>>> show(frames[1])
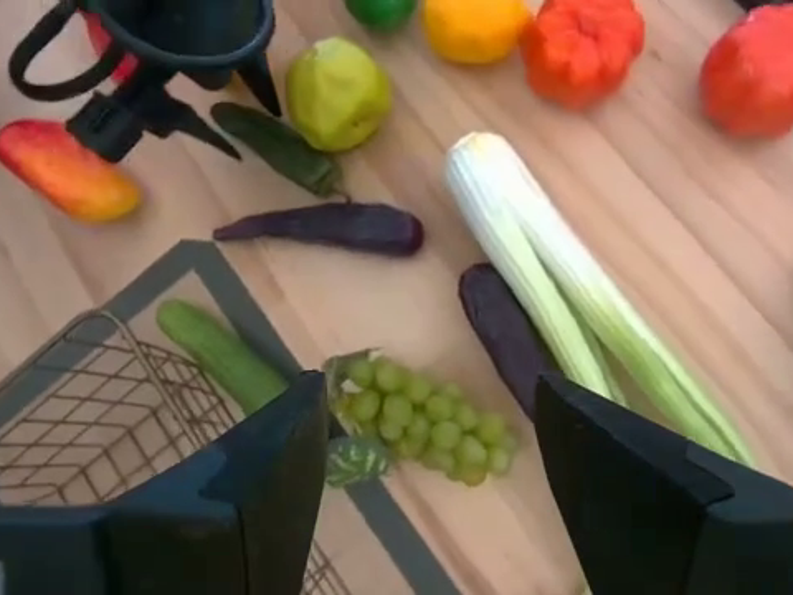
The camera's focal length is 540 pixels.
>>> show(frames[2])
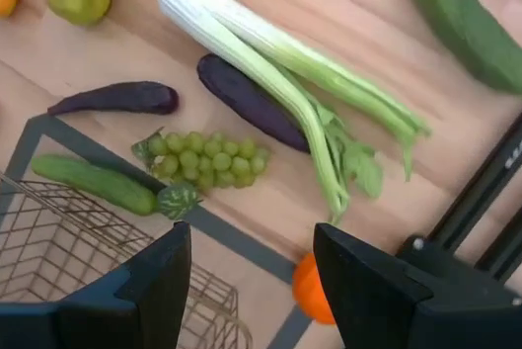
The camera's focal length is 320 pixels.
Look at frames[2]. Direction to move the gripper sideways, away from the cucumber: left.
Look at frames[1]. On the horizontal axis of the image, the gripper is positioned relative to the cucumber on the right.
